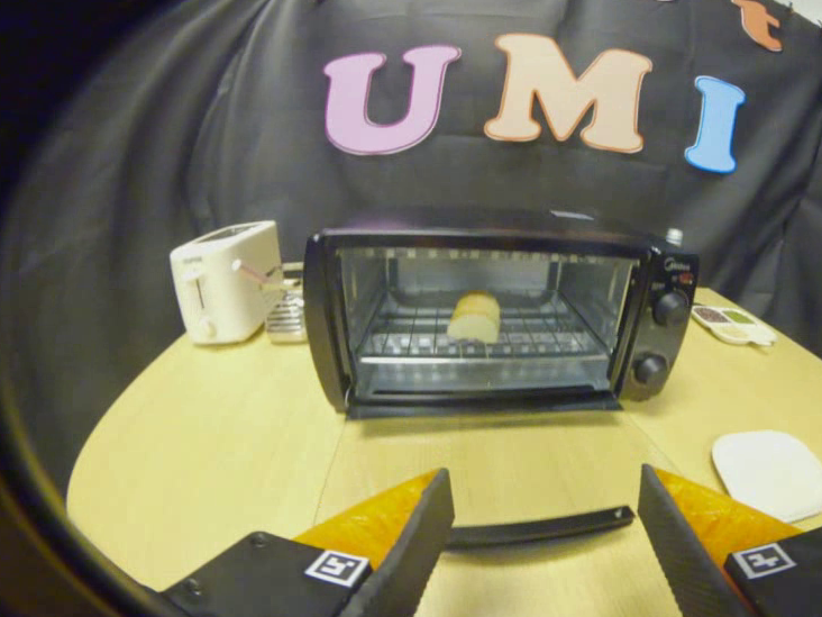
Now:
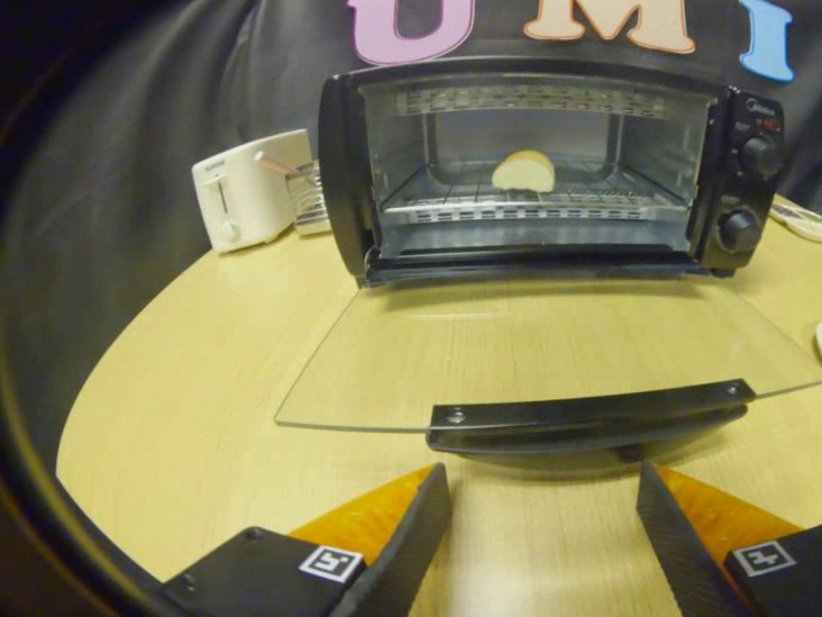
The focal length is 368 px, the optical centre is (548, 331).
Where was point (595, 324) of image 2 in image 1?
[529, 455]
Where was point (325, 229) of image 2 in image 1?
[296, 340]
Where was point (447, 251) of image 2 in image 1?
[411, 393]
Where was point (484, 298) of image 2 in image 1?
[441, 431]
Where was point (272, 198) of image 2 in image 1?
[246, 303]
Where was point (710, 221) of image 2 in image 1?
[626, 366]
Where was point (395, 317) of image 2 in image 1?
[371, 444]
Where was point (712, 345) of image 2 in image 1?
[622, 468]
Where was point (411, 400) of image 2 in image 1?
hidden
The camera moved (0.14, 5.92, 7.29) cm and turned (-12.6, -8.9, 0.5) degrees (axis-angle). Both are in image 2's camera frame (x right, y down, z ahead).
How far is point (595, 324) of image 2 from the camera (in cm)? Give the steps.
Same point in image 1: (529, 455)
Lens distortion: too large to triangulate
Depth ≈ 24.6 cm
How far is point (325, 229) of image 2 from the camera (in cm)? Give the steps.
Same point in image 1: (296, 340)
Lens distortion: too large to triangulate
Depth ≈ 35.1 cm
